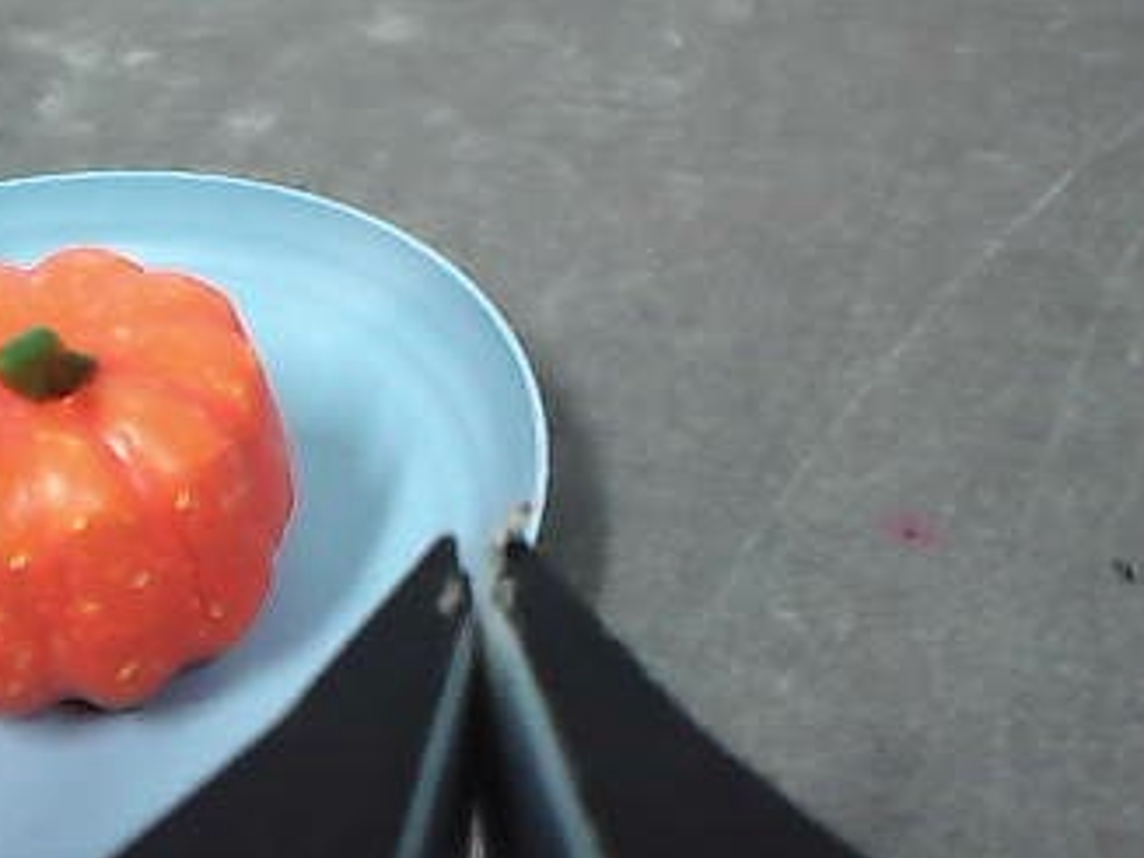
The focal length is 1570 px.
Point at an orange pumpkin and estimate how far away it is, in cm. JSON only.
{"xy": [50, 488], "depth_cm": 23.7}
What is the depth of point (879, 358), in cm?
33.3
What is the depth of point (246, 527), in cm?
25.4
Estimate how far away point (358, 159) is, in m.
0.411
